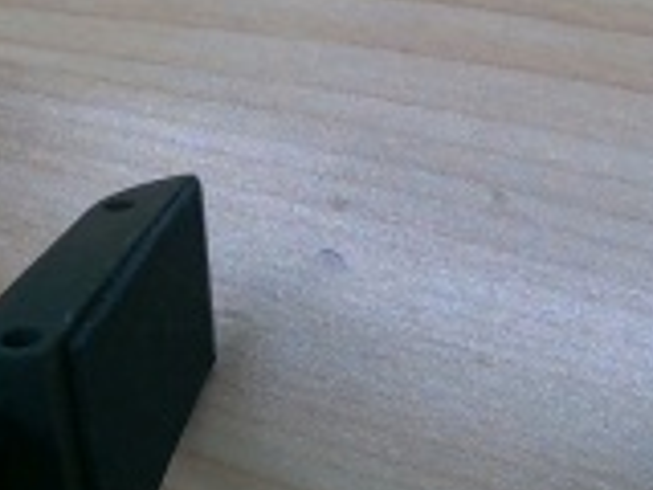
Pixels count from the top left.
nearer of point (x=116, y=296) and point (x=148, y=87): point (x=116, y=296)
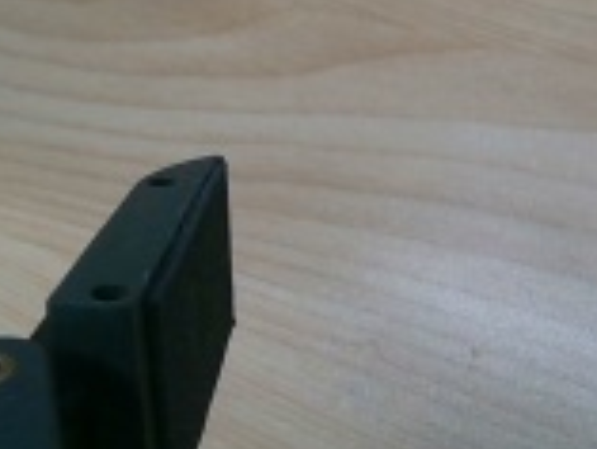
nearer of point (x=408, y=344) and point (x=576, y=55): point (x=408, y=344)
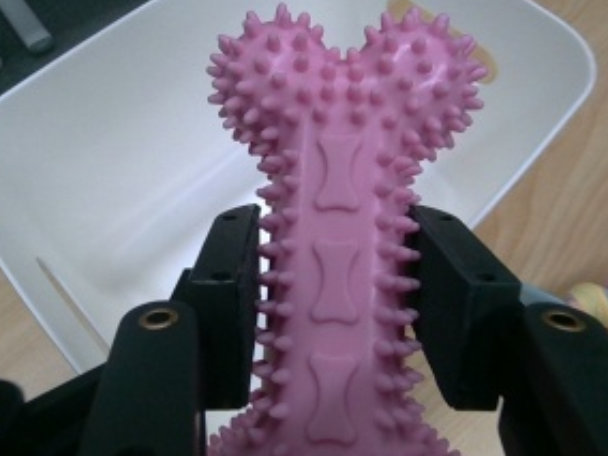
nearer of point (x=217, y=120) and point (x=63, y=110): point (x=63, y=110)
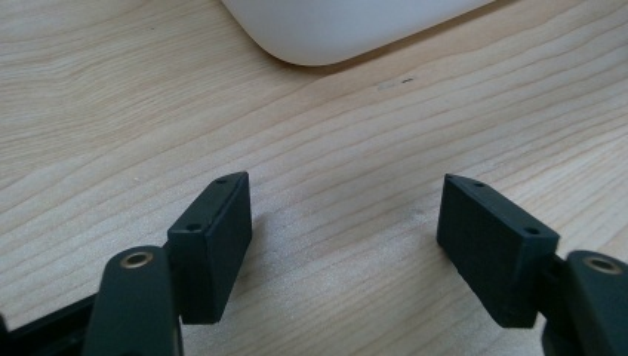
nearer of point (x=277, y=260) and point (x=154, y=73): point (x=277, y=260)
